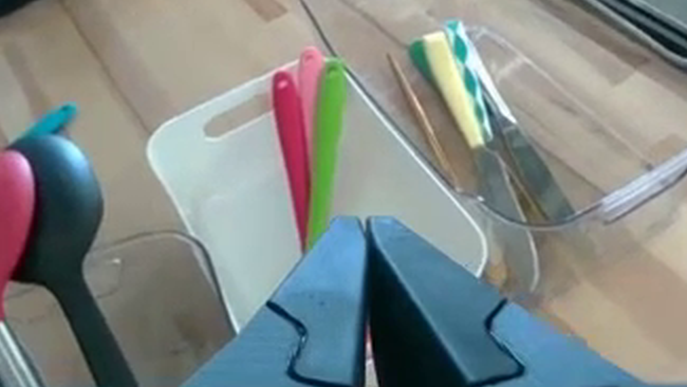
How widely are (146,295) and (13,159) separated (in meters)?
0.150

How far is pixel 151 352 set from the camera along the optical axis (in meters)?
0.437

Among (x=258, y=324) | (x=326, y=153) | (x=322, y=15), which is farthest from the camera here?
(x=322, y=15)

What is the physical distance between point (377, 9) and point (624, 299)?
1.056ft

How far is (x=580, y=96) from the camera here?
20.41 inches

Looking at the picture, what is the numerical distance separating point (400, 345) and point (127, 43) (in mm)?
595

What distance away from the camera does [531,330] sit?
7.2 cm

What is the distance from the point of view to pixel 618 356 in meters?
0.403

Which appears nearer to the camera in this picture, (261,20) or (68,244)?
(68,244)

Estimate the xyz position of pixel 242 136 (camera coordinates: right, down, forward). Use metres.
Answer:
(-0.070, -0.040, 0.471)

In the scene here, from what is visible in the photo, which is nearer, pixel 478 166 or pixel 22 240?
pixel 22 240

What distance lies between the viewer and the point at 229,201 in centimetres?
49.3

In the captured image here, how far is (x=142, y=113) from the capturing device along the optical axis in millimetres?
565

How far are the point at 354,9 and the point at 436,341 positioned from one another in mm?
567

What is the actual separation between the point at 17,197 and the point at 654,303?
1.177 ft

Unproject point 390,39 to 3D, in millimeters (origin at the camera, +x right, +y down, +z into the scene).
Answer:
(39, -132, 582)

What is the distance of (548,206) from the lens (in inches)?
18.17

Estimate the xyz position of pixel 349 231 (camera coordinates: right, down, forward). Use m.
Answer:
(0.001, 0.005, 0.100)

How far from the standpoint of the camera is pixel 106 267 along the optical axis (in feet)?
1.569

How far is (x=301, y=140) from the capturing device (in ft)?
1.425

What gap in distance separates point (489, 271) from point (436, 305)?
374mm

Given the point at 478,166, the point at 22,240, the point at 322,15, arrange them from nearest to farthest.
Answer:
the point at 22,240, the point at 478,166, the point at 322,15

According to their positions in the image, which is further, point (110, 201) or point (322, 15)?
point (322, 15)
